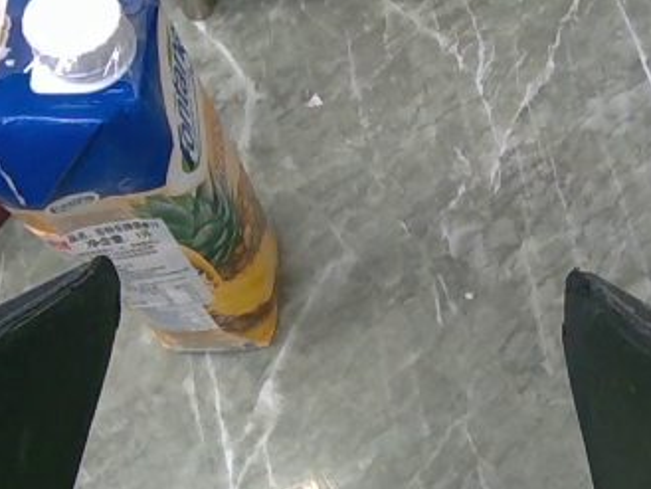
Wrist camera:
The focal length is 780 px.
The scene depth at pixel 519,82 is forty-eight centimetres.
In camera coordinates, pixel 432,44 has a depth of fifty centimetres.
Relative to the camera, pixel 582,181 sits at a depth of forty-five centimetres.
